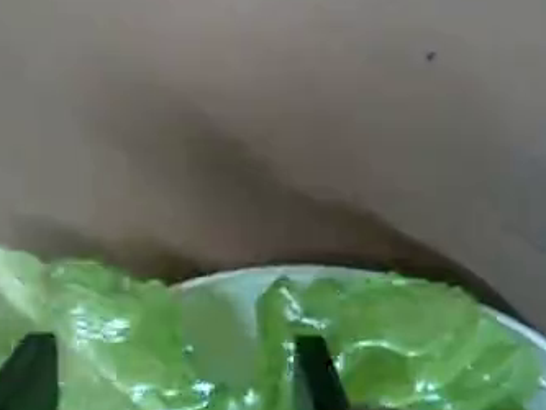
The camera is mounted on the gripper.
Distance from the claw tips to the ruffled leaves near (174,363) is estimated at 0.6 cm.
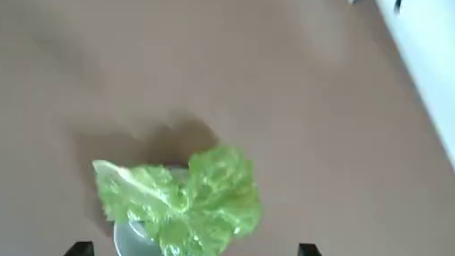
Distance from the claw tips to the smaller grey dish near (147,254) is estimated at 22.9 cm.
